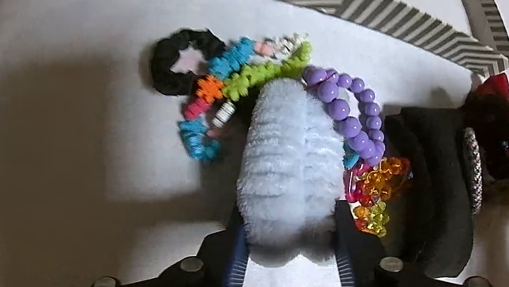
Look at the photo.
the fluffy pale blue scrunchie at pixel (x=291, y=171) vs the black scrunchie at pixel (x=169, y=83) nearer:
the fluffy pale blue scrunchie
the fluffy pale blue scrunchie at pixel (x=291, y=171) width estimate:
0.040 m
